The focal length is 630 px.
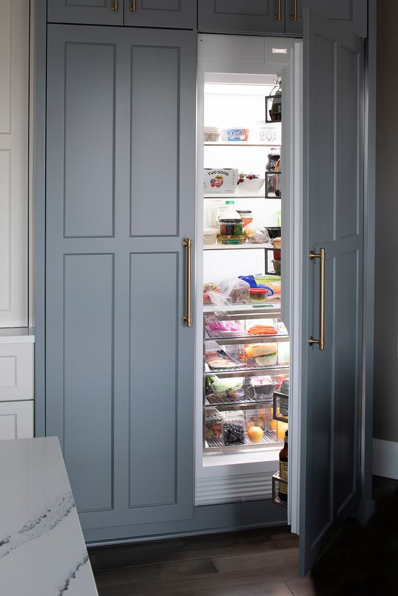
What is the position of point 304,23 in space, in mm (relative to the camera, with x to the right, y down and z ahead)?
(377, -987, 2258)

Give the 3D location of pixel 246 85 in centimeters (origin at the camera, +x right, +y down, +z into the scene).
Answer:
(21, -97, 285)

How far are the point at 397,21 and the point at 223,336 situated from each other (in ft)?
6.32

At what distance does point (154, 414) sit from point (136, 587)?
27.1 inches

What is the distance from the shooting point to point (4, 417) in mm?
2621

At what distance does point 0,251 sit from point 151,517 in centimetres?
137

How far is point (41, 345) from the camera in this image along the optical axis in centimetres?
262

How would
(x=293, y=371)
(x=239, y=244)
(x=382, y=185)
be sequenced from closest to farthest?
(x=293, y=371) → (x=239, y=244) → (x=382, y=185)

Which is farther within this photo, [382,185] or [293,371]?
[382,185]

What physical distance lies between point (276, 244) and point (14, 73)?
141cm

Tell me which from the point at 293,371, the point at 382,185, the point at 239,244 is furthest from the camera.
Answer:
the point at 382,185

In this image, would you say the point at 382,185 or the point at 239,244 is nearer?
the point at 239,244

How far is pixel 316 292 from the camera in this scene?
243 cm

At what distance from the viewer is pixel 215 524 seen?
2.88m

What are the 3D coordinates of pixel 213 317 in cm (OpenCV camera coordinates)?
(7, 9, 300)

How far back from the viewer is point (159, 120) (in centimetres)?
265

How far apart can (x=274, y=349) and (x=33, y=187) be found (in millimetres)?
1372

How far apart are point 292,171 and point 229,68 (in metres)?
0.65

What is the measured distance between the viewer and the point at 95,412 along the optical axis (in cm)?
270

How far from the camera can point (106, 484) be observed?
2.73 meters

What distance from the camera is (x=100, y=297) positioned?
267cm

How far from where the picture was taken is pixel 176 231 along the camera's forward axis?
8.86 ft

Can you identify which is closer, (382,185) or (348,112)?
(348,112)
